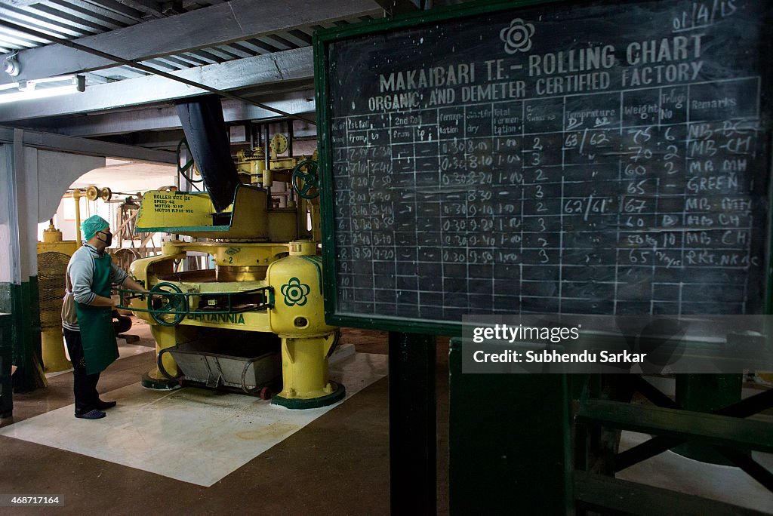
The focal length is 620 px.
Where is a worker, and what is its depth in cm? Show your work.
Pixel: (93, 315)
Edges: (87, 419), (97, 215)
Size in the image = sqrt((97 - 87)**2 + (419 - 215)**2) = 204 px
Real size ~ 160.8 cm
Distance = focal length * real size / size in the image = 620 * 160.8 / 204 = 488.7 cm
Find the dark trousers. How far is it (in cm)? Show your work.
Pixel: (81, 376)
Edges: (71, 330), (89, 410)
Size in the image = sqrt((89 - 71)**2 + (410 - 330)**2) = 82 px
Real size ~ 66.1 cm
Distance = focal length * real size / size in the image = 620 * 66.1 / 82 = 499.8 cm
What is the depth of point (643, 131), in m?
2.126
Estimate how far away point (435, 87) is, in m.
2.314
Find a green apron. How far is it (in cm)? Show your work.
Pixel: (98, 323)
Edges: (97, 373), (100, 256)
Size in the image = sqrt((100 - 97)**2 + (373 - 256)**2) = 117 px
Real size ~ 91.2 cm
Distance = focal length * real size / size in the image = 620 * 91.2 / 117 = 483.3 cm
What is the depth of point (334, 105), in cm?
246.1
